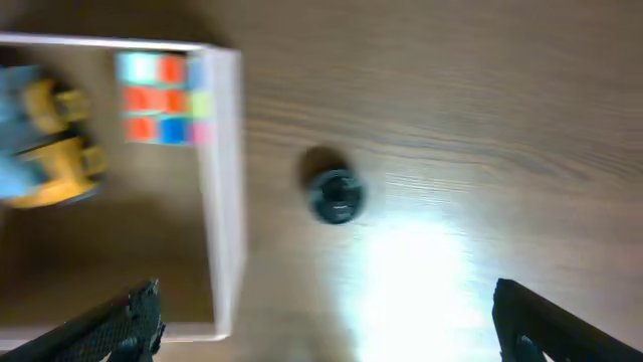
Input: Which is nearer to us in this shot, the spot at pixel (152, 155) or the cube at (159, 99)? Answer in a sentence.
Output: The cube at (159, 99) is closer to the camera.
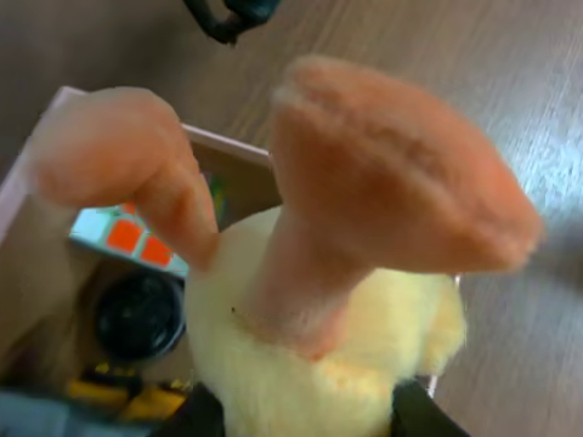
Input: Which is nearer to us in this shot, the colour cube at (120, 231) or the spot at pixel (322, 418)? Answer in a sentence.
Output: The spot at pixel (322, 418) is closer to the camera.
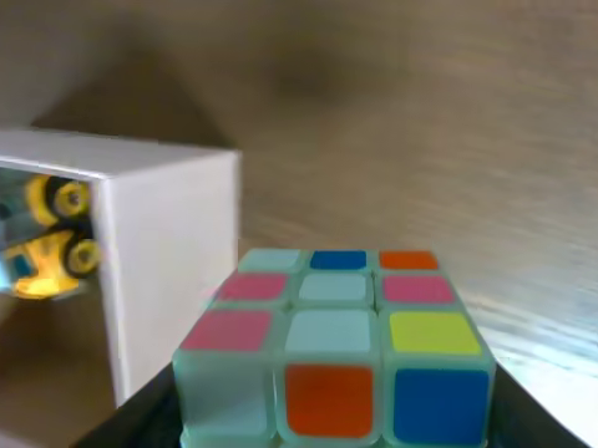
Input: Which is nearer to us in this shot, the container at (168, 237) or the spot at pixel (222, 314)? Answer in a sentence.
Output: The spot at pixel (222, 314) is closer to the camera.
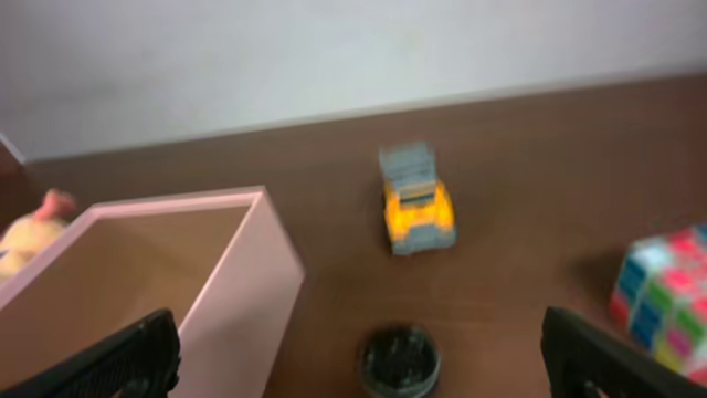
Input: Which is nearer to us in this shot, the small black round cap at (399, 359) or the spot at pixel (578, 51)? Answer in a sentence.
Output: The small black round cap at (399, 359) is closer to the camera.
